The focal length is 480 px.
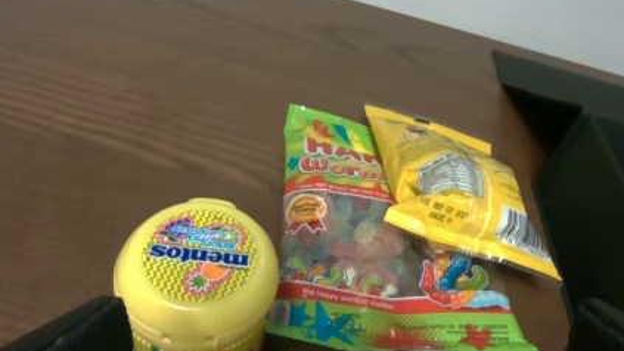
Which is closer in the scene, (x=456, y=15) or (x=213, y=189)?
(x=213, y=189)

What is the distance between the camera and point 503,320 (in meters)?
0.263

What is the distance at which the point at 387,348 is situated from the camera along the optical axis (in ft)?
0.813

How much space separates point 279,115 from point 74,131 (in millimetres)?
147

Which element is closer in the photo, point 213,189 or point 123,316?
point 123,316

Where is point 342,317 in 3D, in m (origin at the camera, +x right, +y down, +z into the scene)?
(0.017, 0.073, 0.251)

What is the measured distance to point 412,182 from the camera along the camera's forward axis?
29.0 cm

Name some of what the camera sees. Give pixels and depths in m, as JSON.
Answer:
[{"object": "tub", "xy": [196, 295], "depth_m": 0.164}]

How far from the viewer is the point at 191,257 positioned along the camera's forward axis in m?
0.172

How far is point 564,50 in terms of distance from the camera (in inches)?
23.37

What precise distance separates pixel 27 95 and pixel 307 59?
233mm

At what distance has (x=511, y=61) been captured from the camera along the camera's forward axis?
21.84 inches

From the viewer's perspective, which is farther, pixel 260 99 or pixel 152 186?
pixel 260 99

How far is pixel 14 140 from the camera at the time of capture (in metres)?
0.319

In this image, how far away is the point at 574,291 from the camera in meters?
0.300

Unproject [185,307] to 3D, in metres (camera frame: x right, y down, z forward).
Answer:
(-0.041, 0.043, 0.161)

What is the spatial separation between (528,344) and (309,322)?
0.403 feet

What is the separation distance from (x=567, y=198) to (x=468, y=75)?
215mm
